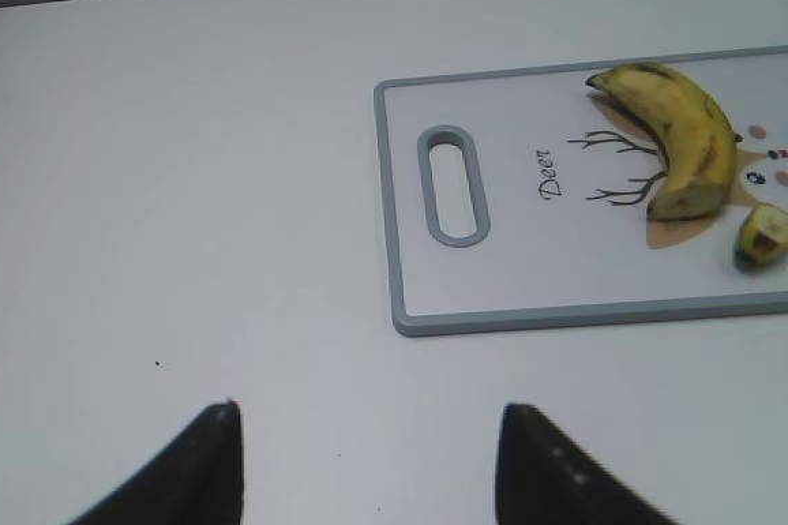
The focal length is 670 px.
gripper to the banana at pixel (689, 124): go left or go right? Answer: Right, judging by the image.
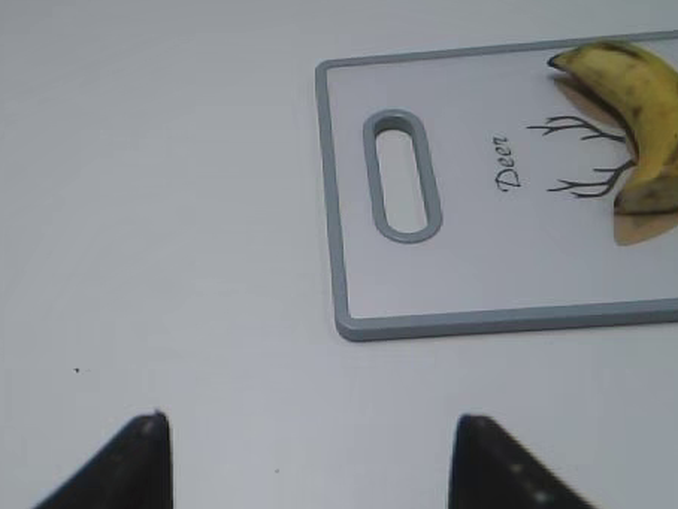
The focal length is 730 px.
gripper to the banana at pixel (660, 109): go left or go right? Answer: Right, judging by the image.
